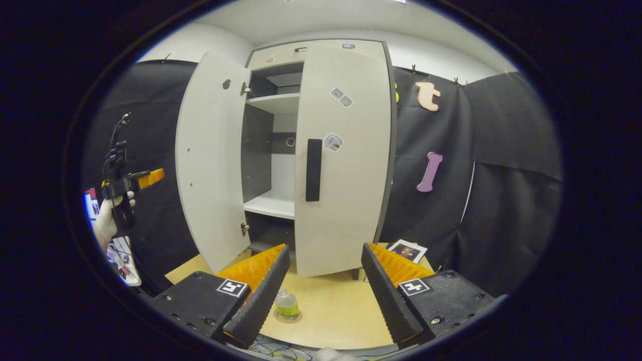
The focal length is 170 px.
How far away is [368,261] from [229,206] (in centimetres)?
49.7

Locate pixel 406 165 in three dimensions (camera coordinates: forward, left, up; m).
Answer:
(0.916, -0.540, 0.134)

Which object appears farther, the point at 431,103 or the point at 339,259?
the point at 431,103

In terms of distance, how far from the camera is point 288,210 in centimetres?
57.1

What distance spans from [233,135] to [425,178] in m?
1.082

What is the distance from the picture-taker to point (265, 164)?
2.299ft

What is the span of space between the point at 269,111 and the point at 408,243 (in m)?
0.982

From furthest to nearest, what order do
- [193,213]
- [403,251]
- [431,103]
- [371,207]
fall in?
[431,103]
[403,251]
[371,207]
[193,213]

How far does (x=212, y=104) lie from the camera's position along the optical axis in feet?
1.029

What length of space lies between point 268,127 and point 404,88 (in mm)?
939

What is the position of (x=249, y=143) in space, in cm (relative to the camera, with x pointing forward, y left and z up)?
(55.2, 27.5, 17.6)

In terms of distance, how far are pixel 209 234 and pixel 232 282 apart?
0.417 metres

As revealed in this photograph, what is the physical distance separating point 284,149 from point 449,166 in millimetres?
1053

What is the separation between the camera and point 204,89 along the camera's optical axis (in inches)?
10.12

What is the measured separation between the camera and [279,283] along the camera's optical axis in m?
0.106

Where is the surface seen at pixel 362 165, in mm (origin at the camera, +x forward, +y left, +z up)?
(413, -109, 57)

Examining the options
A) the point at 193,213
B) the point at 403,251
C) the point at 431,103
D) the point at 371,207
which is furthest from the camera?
the point at 431,103

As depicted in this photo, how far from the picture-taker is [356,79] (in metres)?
0.353

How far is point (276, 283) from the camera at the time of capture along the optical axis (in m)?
0.098

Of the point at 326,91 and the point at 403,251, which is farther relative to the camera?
the point at 403,251

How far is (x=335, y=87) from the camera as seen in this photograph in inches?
13.24

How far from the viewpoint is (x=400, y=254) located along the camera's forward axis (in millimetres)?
598

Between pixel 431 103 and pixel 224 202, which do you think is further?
pixel 431 103
